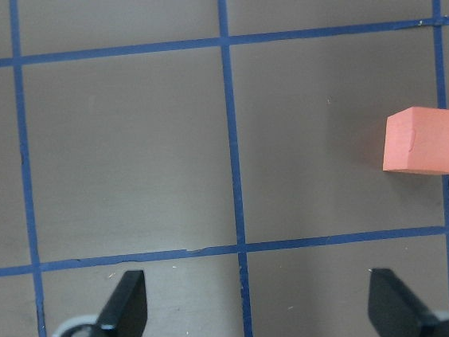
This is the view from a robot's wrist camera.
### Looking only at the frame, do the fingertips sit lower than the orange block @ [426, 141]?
Yes.

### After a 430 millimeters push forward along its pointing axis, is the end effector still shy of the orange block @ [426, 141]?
No.

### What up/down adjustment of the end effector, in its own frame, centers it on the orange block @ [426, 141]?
It's 42 millimeters up in the gripper's frame.

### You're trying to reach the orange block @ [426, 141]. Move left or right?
Easy: right.

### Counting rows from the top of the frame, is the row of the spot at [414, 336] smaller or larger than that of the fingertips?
The row number is larger for the spot at [414, 336].

